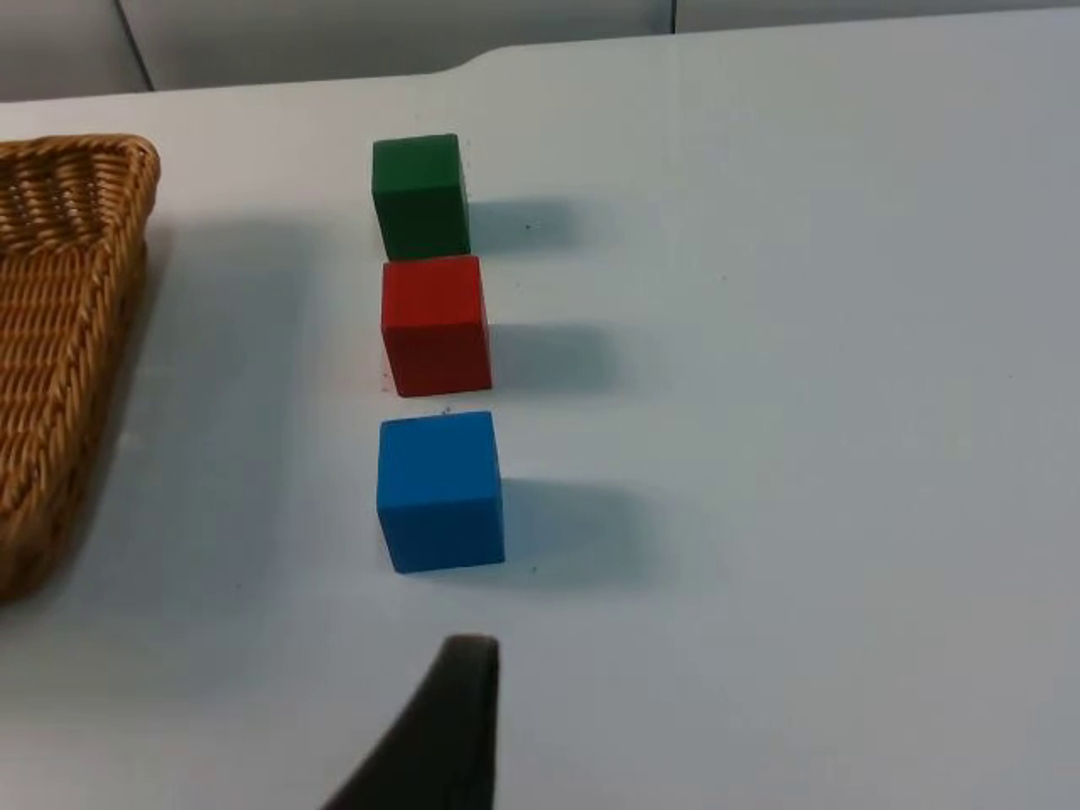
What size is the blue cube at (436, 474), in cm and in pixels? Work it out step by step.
Real size ≈ 6.7 cm
Opposite edges: (430, 417), (446, 568)
Size in pixels = √((446 - 430)² + (568 - 417)²) = 152 px
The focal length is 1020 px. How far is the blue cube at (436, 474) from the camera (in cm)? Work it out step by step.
Distance from the camera = focal length × real size / size in pixels = 1020 × 6.7 / 152 = 45.0 cm
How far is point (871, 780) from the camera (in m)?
0.383
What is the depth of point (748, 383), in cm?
50.8
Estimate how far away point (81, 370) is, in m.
0.475
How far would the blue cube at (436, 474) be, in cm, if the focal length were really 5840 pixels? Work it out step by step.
Distance from the camera = focal length × real size / size in pixels = 5840 × 6.7 / 152 = 257.4 cm
